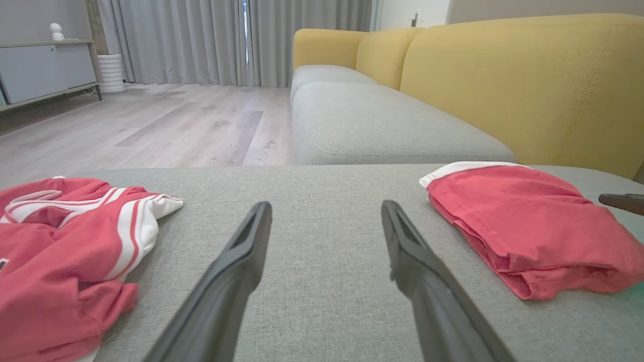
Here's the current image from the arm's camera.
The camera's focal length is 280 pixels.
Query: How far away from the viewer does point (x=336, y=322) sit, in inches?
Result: Roughly 7.6 in.
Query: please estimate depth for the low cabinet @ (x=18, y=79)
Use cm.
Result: The camera is 162.0 cm from the low cabinet @ (x=18, y=79).
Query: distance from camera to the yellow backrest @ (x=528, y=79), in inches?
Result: The yellow backrest @ (x=528, y=79) sits about 28.7 in away.
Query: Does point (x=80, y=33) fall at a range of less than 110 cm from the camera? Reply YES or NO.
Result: NO
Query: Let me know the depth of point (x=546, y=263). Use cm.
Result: It's about 22.0 cm away.
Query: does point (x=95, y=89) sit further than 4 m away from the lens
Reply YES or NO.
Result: NO
